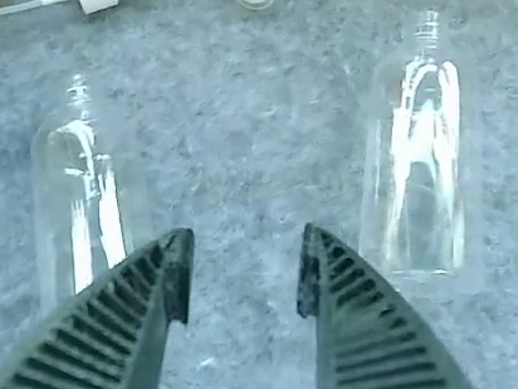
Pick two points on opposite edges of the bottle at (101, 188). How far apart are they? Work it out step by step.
True size ≈ 4.6 cm
Endpoints: (35, 195), (144, 185)
Apparent size = √((144 − 35)² + (195 − 185)²) = 109 px
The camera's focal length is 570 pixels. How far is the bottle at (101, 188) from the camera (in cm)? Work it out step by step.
Distance = focal length × true size / apparent size = 570 × 4.6 / 109 = 24.1 cm
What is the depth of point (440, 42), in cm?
25.5
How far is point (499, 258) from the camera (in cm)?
21.6
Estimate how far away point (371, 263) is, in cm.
21.8
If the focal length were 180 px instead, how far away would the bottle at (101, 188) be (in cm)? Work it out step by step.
Distance = focal length × true size / apparent size = 180 × 4.6 / 109 = 7.6 cm
